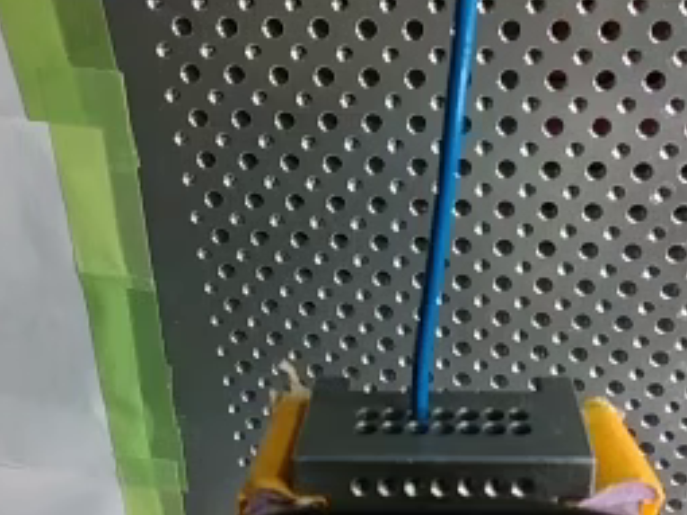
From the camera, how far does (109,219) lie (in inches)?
16.63

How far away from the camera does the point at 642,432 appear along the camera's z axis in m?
0.419

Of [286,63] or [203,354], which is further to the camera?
[203,354]

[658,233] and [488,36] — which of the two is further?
[658,233]

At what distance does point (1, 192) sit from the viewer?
0.431 meters

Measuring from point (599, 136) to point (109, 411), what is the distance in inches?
12.53

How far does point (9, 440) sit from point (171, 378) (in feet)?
0.444

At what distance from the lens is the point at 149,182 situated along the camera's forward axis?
0.406 meters

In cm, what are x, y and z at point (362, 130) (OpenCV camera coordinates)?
(0.9, -5.7, 37.0)

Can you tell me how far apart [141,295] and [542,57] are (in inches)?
9.40

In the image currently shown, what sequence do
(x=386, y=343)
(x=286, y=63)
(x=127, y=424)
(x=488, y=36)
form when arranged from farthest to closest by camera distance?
(x=127, y=424), (x=386, y=343), (x=286, y=63), (x=488, y=36)

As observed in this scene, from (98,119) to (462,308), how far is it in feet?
0.636

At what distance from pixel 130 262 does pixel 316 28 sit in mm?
160

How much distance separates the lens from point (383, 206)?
390mm

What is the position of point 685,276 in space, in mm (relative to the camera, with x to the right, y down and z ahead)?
(161, 9, 370)

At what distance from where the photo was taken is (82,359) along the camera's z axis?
47.6cm

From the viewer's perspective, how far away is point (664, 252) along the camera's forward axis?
36.6 cm

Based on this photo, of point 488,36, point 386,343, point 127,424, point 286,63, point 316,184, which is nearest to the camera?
point 488,36

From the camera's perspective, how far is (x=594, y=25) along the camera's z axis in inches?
12.86

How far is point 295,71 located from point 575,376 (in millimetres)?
205

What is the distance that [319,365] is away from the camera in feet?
1.455

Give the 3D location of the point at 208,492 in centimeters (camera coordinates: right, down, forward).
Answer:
(-8.3, 14.4, 50.4)

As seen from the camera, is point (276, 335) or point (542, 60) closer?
point (542, 60)
